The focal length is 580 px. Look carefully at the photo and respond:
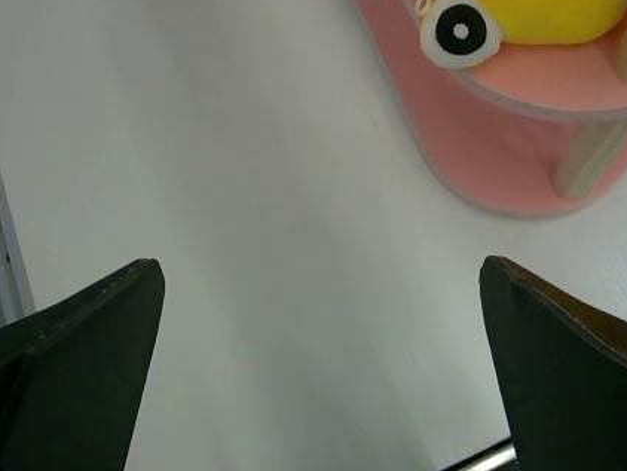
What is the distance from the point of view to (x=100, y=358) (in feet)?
0.365

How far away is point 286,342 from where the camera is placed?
18.81 inches

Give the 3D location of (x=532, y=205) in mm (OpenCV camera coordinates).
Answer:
(170, -23, 447)

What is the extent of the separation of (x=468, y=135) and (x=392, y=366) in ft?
0.636

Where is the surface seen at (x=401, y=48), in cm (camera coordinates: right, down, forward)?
(7.9, -16.6, 50.5)

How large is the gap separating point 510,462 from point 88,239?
0.401 meters

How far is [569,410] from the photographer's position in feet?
0.315

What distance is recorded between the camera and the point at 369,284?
1.564 feet

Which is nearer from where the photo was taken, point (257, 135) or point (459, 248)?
point (459, 248)

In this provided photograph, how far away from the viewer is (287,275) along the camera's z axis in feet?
1.614

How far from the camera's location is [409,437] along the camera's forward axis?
0.441m

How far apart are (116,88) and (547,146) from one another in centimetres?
41.2

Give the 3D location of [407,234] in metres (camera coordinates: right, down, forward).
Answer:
(0.078, -0.002, 0.481)

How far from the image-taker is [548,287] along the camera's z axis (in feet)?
0.390

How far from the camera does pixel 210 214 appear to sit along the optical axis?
0.521 m

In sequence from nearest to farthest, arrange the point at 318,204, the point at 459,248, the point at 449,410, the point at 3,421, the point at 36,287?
the point at 3,421
the point at 449,410
the point at 459,248
the point at 318,204
the point at 36,287

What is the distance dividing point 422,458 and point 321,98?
1.028ft

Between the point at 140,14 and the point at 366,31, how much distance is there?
0.244 meters

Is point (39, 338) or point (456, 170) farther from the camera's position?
point (456, 170)

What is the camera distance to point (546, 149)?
1.485ft

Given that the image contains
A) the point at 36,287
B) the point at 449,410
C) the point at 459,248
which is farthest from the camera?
the point at 36,287

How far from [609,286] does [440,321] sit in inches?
5.12

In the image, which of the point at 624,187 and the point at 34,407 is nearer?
the point at 34,407
